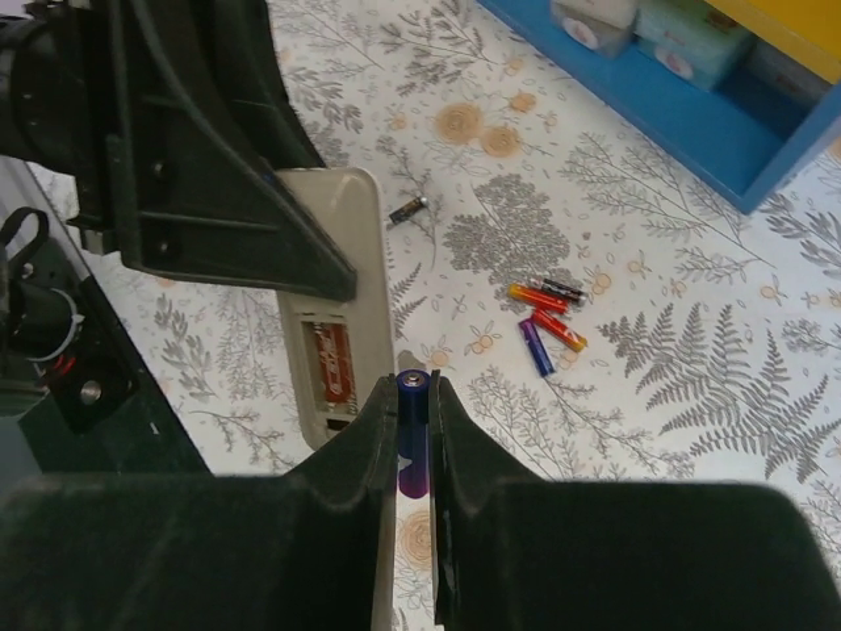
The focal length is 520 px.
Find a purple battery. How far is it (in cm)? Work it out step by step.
Position in the image: (530, 331)
Edge pixels: (524, 321), (548, 375)
Span in the image = √((548 − 524)² + (375 − 321)²) = 59 px
Real span ≈ 4.2 cm
Depth = focal length × real span ÷ span in the image = 520 × 4.2 ÷ 59 = 37.0 cm
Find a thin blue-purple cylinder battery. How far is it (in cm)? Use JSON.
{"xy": [413, 381], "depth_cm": 13.7}
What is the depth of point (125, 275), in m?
0.47
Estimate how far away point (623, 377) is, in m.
0.36
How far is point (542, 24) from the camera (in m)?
0.42
